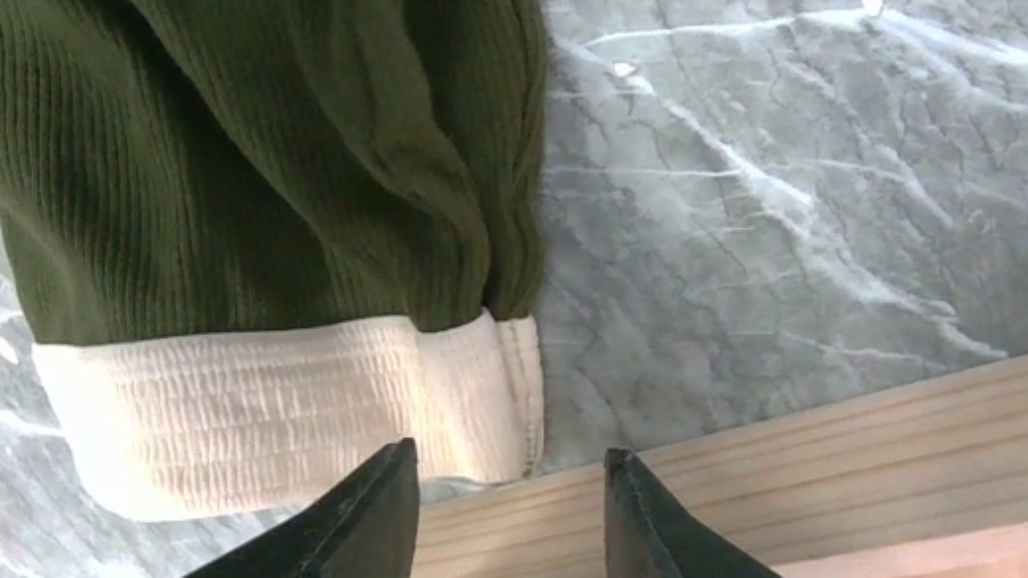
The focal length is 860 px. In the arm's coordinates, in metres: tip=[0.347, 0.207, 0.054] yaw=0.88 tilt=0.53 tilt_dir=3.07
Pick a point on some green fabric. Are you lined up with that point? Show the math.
Green fabric: at (236, 99)
Spot straight below the gripper: (578, 362)
Offset right in the image ≈ -0.060 m
Offset up in the image ≈ 0.055 m
Image right, in the arm's axes = (cos(yaw), sin(yaw)) = (cos(0.88), sin(0.88)) = (0.637, 0.771)
Image up, in the arm's axes = (-sin(yaw), cos(yaw)) = (-0.771, 0.637)
Move = offset right × image right + offset up × image up = -0.060 × (0.637, 0.771) + 0.055 × (-0.771, 0.637) = (-0.081, -0.011) m
Goal = tip + move = (0.347, 0.207) + (-0.081, -0.011) = (0.266, 0.196) m
Distance to move = √((-0.081)² + (-0.011)²) = 0.082 m
Lined up (within 0.02 m)? 0.082 ≥ 0.02, so no
